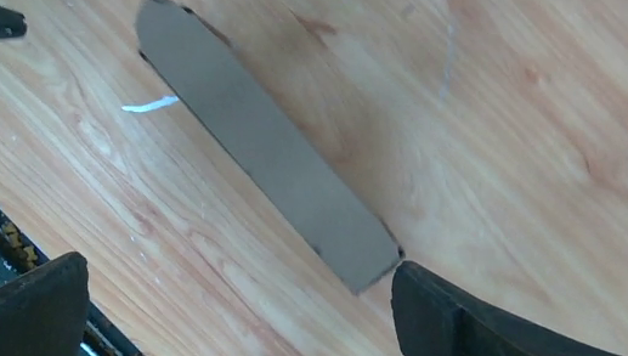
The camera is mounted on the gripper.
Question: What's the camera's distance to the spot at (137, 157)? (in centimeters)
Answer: Somewhere near 28.8 centimeters.

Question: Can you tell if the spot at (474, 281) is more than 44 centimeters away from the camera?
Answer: no

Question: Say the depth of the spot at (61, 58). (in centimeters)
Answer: Estimated at 28.6 centimeters.

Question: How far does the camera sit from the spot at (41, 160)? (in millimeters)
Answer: It's roughly 290 millimeters from the lens.

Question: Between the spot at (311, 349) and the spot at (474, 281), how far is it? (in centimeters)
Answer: I get 9.7 centimeters.

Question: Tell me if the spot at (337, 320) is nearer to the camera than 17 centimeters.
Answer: no

